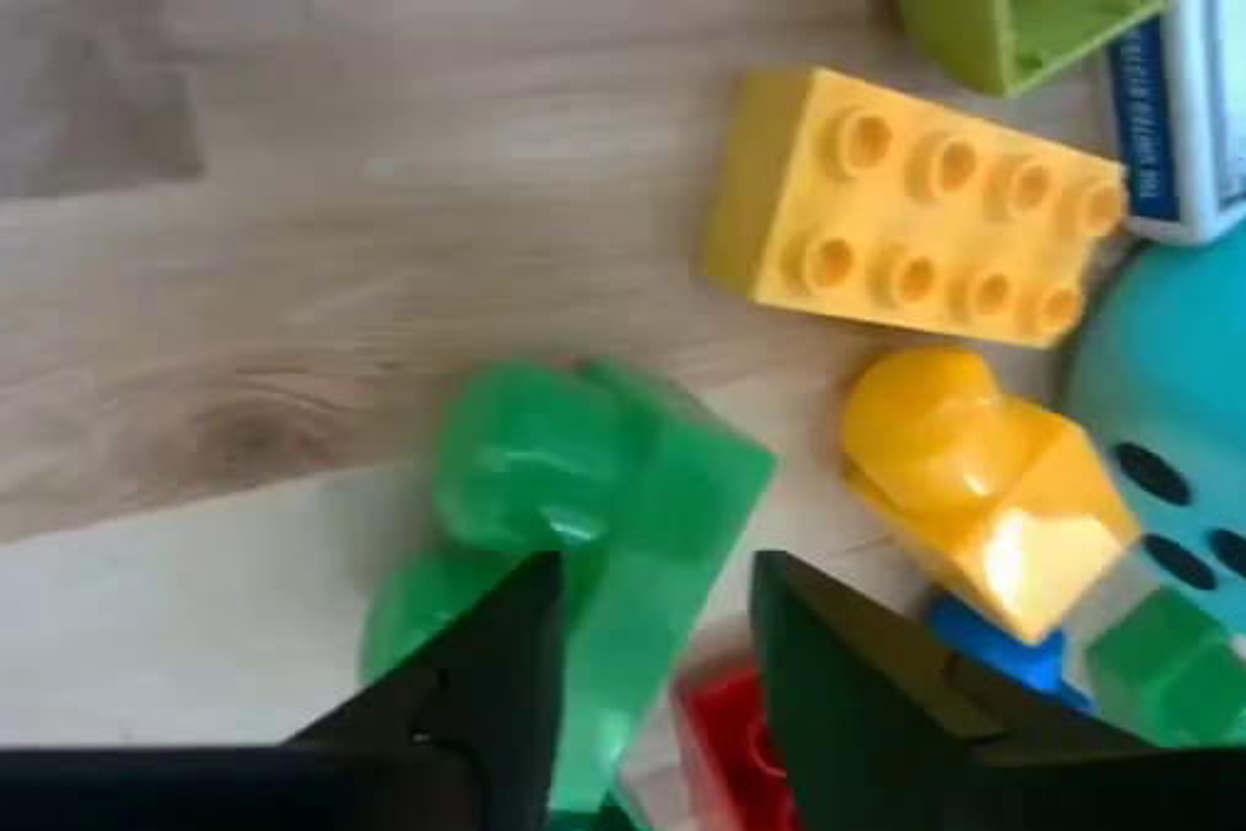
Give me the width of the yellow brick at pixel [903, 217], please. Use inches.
Roughly 1.2 inches
